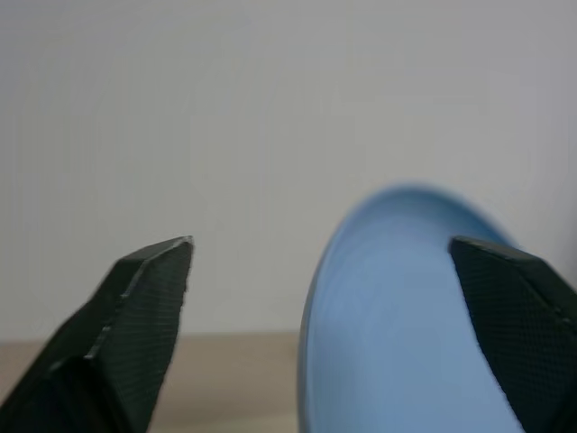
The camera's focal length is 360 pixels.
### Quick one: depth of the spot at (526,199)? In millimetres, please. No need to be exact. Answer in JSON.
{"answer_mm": 805}

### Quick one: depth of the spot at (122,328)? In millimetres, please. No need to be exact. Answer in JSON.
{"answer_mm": 62}

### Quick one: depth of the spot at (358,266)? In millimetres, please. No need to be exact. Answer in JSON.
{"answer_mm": 158}

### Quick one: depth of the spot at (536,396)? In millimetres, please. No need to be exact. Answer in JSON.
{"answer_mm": 68}

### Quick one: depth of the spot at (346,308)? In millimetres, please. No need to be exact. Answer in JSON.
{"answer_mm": 147}

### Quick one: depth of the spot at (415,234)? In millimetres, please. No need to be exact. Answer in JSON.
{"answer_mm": 180}

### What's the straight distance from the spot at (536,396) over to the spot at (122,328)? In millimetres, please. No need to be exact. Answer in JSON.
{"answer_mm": 79}

